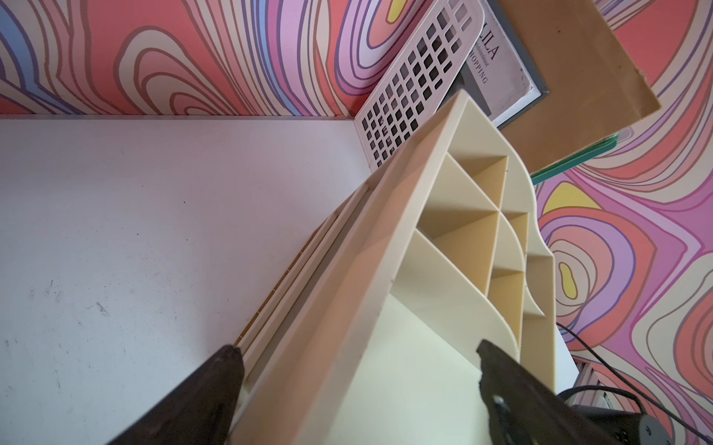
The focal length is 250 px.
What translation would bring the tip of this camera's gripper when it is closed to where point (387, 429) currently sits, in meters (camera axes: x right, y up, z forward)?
(0.014, -0.046, 0.026)

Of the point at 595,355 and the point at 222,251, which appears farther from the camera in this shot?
the point at 595,355

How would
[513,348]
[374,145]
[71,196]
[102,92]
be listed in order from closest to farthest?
[513,348] → [71,196] → [102,92] → [374,145]

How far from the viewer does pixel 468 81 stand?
31.8cm

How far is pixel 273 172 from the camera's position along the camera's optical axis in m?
0.390

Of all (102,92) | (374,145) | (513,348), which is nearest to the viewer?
(513,348)

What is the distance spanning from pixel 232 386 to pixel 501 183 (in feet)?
0.546

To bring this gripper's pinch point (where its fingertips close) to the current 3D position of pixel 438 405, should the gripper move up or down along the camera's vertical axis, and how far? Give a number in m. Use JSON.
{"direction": "down", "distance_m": 0.048}

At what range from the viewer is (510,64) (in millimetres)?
278

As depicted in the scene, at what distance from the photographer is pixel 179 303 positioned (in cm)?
27.8

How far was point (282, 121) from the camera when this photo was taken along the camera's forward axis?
17.07 inches

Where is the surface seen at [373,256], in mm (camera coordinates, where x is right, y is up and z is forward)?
(6, -13, 91)

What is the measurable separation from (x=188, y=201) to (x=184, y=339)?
6.05 inches

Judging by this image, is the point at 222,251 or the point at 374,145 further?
the point at 374,145

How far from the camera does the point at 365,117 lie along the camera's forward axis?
0.488m

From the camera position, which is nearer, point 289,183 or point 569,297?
point 289,183

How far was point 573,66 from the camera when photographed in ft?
0.870

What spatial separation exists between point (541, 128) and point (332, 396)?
0.355 m

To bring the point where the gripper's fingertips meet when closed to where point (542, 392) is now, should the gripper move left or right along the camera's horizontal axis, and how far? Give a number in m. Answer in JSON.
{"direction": "right", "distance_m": 0.052}

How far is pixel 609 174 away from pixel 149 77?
0.857 metres

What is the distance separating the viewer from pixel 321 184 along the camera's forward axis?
0.429 m

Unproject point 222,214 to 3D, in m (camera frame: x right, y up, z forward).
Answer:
(-0.179, 0.005, 0.332)

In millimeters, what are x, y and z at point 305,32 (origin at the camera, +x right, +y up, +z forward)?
(-72, 241, 343)

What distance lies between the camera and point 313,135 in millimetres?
456

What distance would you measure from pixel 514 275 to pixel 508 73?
23.0 cm

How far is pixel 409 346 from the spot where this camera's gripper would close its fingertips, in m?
0.056

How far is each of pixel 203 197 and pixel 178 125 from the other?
10.4cm
